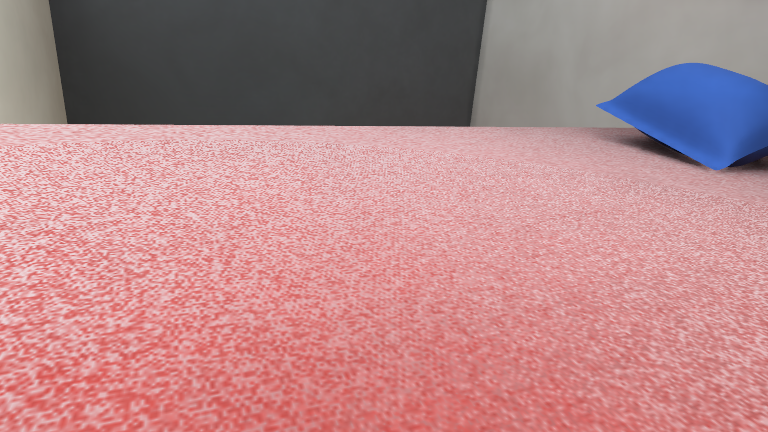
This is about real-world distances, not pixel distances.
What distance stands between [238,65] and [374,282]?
2.06 meters

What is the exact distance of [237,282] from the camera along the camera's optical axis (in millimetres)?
362

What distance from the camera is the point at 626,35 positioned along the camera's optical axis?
1752mm

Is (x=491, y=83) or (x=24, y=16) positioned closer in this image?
(x=24, y=16)

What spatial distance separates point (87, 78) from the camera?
78.28 inches

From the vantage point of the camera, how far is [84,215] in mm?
461

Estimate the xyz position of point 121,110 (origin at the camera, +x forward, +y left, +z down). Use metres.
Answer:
(2.074, 1.132, -0.455)

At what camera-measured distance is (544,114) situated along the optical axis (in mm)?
2177

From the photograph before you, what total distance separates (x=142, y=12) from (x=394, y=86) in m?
1.18

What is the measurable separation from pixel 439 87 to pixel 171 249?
7.722ft

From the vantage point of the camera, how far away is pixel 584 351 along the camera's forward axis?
12.25 inches

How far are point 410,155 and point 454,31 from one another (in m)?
1.94

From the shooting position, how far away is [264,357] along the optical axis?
11.08 inches

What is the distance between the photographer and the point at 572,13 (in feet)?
6.51

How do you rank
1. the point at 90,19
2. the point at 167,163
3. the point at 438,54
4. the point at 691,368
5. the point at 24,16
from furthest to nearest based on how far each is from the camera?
1. the point at 438,54
2. the point at 90,19
3. the point at 24,16
4. the point at 167,163
5. the point at 691,368

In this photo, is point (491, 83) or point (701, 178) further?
point (491, 83)

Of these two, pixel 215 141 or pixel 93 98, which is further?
pixel 93 98

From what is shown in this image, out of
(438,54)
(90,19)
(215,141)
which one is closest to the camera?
(215,141)

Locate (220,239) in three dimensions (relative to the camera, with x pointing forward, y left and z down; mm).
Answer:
(432, 147, 21)

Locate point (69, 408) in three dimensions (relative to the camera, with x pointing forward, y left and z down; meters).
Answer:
(0.234, 0.153, 0.094)

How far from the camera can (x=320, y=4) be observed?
2.22 metres

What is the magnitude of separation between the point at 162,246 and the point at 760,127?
1.02 meters

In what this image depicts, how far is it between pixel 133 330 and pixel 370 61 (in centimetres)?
227.2
